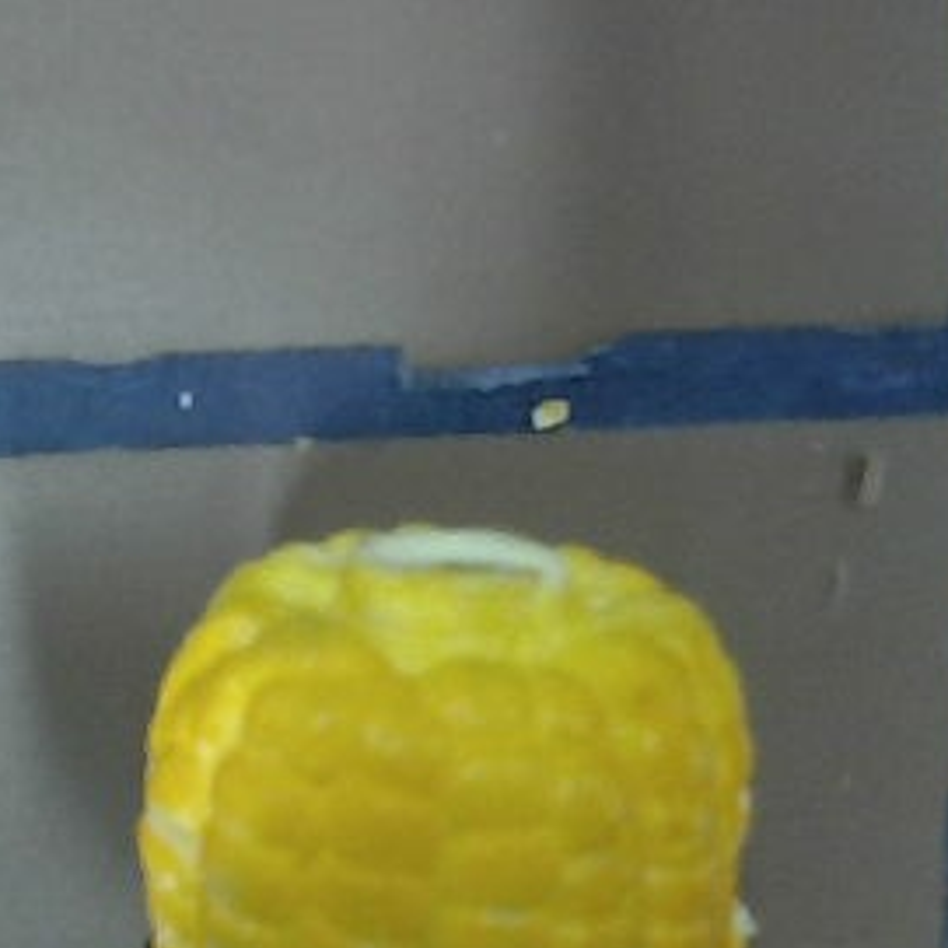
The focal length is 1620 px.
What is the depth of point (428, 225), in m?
0.180
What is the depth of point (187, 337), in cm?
18.4
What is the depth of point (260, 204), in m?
0.181
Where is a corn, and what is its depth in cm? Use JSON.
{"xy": [453, 757], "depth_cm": 11.8}
